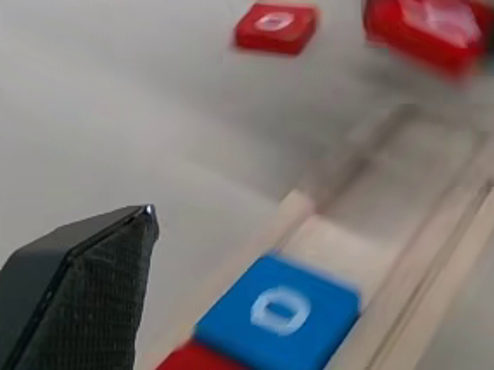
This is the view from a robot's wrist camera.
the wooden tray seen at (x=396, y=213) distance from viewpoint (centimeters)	21.0
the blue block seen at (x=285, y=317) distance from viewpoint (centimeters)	16.9
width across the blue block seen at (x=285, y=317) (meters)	0.032
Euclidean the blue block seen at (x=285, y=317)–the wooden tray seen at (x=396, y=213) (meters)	0.057
